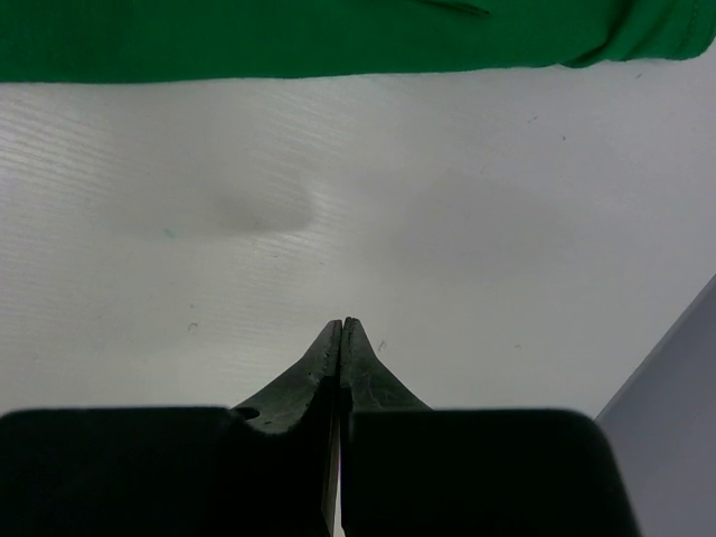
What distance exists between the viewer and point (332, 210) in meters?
0.18

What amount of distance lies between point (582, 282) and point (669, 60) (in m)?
0.11

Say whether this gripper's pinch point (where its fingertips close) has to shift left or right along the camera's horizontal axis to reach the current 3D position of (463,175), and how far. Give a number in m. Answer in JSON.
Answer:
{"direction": "right", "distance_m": 0.049}

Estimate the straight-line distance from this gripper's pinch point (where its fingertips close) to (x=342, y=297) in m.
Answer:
0.06

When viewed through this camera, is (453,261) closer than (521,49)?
No

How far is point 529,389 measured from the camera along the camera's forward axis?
0.917 ft

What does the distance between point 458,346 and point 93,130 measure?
192 millimetres

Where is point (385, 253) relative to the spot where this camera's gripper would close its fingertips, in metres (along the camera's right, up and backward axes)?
(0.016, 0.027, -0.047)

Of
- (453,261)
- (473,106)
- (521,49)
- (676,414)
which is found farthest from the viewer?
(676,414)

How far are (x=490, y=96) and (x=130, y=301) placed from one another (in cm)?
16.4

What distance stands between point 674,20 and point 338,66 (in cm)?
11.9

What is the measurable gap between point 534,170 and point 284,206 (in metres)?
0.11

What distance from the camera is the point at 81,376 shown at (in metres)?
0.19

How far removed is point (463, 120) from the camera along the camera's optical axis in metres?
0.17

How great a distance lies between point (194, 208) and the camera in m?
0.16

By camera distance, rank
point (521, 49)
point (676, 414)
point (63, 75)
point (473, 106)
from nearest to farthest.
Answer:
1. point (63, 75)
2. point (521, 49)
3. point (473, 106)
4. point (676, 414)

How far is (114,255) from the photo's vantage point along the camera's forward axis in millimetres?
165

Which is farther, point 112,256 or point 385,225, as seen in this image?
point 385,225

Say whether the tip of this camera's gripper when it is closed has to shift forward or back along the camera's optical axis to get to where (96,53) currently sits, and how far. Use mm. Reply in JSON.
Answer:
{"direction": "back", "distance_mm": 26}

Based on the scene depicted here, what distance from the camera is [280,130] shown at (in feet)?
0.52

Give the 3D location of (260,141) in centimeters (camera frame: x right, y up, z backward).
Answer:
(-3.6, 4.6, -15.7)

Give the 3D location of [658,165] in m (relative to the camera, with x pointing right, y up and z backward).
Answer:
(0.144, 0.052, -0.211)

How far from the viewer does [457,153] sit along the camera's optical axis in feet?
0.59

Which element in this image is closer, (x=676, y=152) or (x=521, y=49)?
(x=521, y=49)

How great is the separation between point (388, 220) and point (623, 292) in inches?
6.26

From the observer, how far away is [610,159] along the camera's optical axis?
20.2cm

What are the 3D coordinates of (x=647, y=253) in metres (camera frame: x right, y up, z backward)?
(0.159, 0.010, -0.242)
